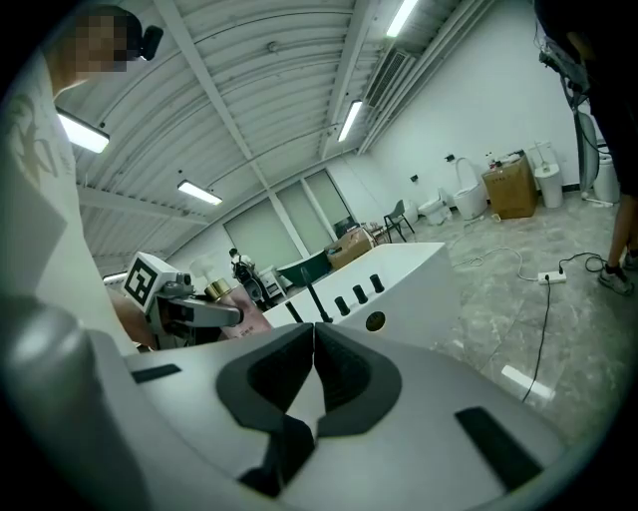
Q1. Where along the depth axis is the spot at pixel <190, 297>, counting from the camera? A rough figure will do. Write numbers in words.
A1. nineteen centimetres

Q2. Is the spot at pixel <407, 187> located more distant from the camera compared to the spot at pixel <279, 320>? (yes/no)
A2. yes

Q3. Measure the straight-line distance from the spot at pixel <379, 144> to the spot at pixel <201, 141>. A rough figure will do. Write numbers in words.
A3. four hundred twenty centimetres

Q4. Is the spot at pixel <414, 201> at a shallower depth than the spot at pixel <201, 141>? (yes/no)
A4. no

Q5. From this vantage point, how far off is the spot at pixel <379, 144>? A rough figure will do. Write numbers in words.
A5. three hundred fifty-four centimetres

